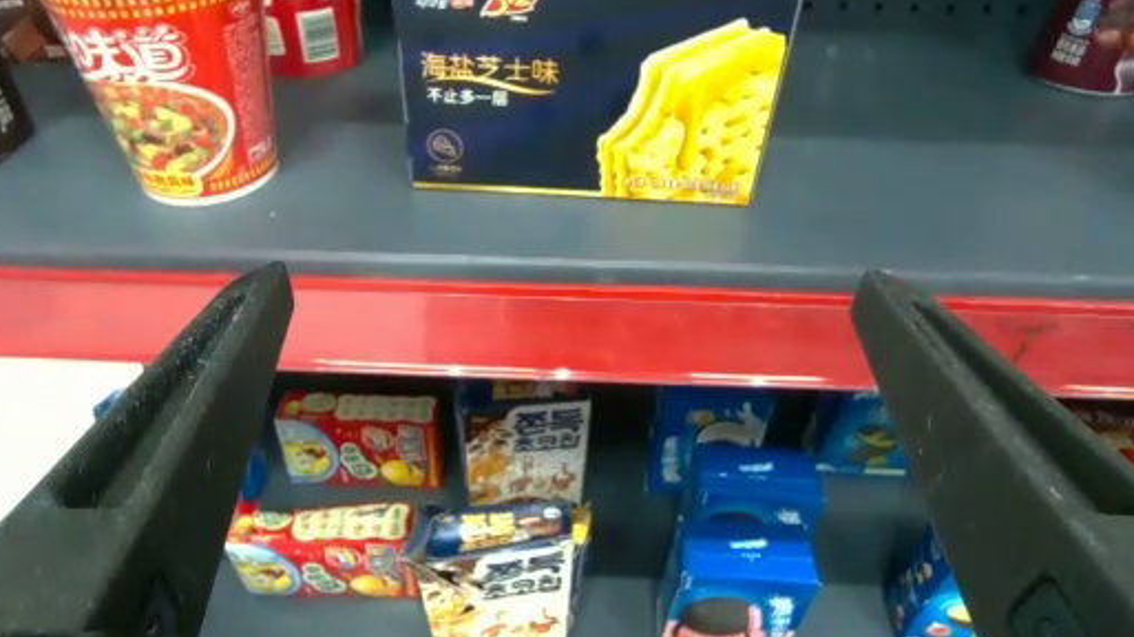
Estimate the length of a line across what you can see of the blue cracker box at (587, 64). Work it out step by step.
Actual span ≈ 15.6 cm
Edges: (400, 55), (780, 74)
Span in pixels = √((780 − 400)² + (74 − 55)²) = 380 px
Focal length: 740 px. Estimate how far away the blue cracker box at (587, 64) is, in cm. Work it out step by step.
Distance = focal length × actual span / span in pixels = 740 × 15.6 / 380 = 30.4 cm
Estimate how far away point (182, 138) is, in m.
0.31
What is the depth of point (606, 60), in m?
0.30
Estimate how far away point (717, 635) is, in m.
0.56
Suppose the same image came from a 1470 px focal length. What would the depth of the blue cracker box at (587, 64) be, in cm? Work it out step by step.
Distance = focal length × actual span / span in pixels = 1470 × 15.6 / 380 = 60.3 cm
